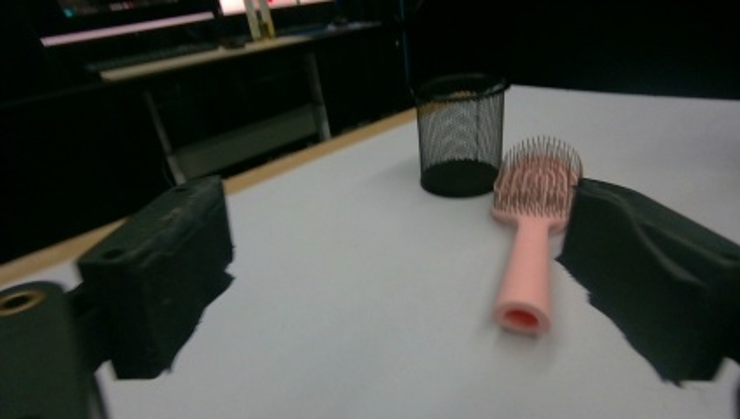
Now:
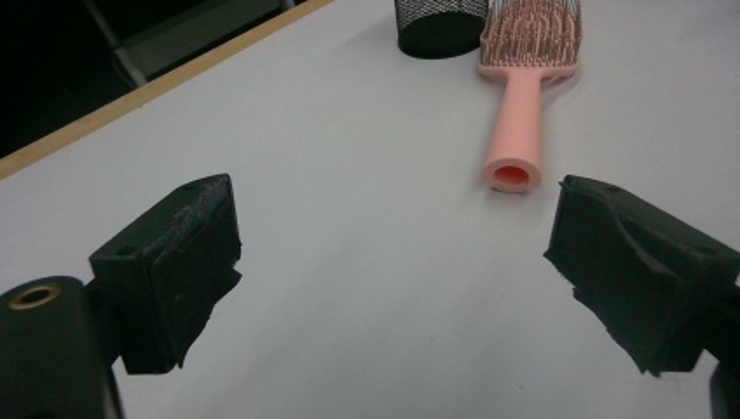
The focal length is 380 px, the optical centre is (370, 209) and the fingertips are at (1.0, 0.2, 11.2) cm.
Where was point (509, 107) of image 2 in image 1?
[519, 252]
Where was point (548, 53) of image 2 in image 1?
[555, 204]
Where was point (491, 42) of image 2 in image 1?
[503, 190]
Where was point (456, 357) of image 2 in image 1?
out of view
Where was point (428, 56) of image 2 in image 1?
[446, 195]
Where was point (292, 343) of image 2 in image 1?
out of view
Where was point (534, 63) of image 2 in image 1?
[543, 213]
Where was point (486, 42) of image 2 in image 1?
[498, 189]
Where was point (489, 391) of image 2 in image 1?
out of view
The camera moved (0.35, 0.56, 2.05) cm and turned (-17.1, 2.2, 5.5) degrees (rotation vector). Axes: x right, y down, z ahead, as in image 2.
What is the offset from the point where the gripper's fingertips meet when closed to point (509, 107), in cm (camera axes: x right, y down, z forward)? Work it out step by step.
Match in image 1: (519, 252)
Lens distortion: small
Corrected for the turn = (519, 252) rotated by (17.1, -2.2, -5.5) degrees = (503, 124)
Shift in y = 124 − 107 = 17 px
Pixels from centre = 124 − 209 = -85 px
Depth = (focal length × move down − pixels from centre × move ahead) / shift = (380 × 0.56 − (-85) × 2.05) / 17 = (212.8 − (-174.25)) / 17 = 387.05 / 17 = 22.8 cm
Right of the camera = (x − centre x) × depth / focal length = (509 − 370) × 22.8 / 380 = 8.3 cm
Down from the camera = (y − centre y) × depth / focal length = (107 − 209) × 22.8 / 380 = -6.1 cm
Offset = (right, down, depth) − fingertips = (8.3, -6.1, 22.8) − (1.0, 0.2, 11.2) = (7.3, -6.3, 11.6) cm
Is that point where the fingertips would close? no
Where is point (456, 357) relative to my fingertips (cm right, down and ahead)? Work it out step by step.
Match in image 1: out of view, so can't triangulate
Estimated depth ≈ 15.8 cm
Right of the camera = (x − centre x) × depth / focal length = (456 − 370) × 15.8 / 380 = 3.6 cm
Down from the camera = (y − centre y) × depth / focal length = (357 − 209) × 15.8 / 380 = 6.2 cm
Offset = (right, down, depth) − fingertips = (3.6, 6.2, 15.8) − (1.0, 0.2, 11.2) = (2.6, 6.0, 4.6) cm
Is that point where the fingertips would close? no
